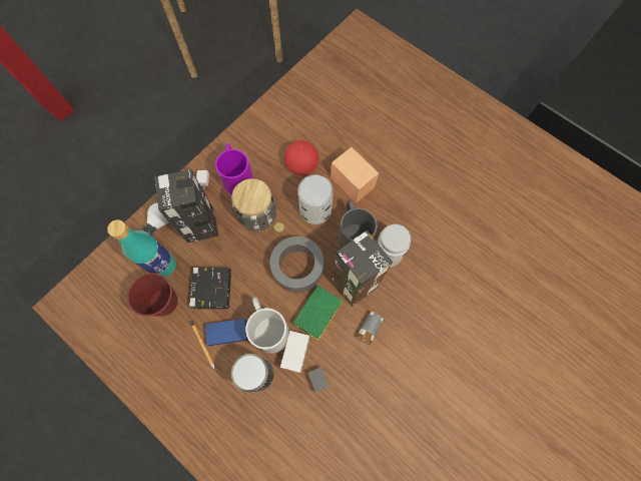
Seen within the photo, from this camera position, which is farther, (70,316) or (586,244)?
(586,244)

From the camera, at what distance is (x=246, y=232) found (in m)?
0.973

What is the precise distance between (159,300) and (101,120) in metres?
1.211

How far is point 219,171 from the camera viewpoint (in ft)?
3.125

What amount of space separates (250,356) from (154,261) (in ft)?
0.900

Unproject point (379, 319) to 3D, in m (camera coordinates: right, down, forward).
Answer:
(0.121, 0.162, 0.880)

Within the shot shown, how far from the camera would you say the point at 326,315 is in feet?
2.910

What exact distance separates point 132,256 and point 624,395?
3.321 ft

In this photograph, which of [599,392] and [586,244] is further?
[586,244]

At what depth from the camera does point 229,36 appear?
193.2 centimetres

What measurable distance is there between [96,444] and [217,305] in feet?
2.899

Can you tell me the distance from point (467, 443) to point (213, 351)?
53.8cm

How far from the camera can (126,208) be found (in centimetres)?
165.2

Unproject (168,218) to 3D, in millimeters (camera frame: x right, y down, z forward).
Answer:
(-295, -42, 827)

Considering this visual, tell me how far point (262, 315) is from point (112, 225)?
0.322 metres

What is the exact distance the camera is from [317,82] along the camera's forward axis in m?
1.110

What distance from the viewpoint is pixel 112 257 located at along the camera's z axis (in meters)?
0.951

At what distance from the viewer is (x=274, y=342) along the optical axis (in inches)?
35.03

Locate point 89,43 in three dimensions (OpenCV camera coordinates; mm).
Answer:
(-1036, -883, 1912)

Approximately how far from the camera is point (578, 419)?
850 millimetres
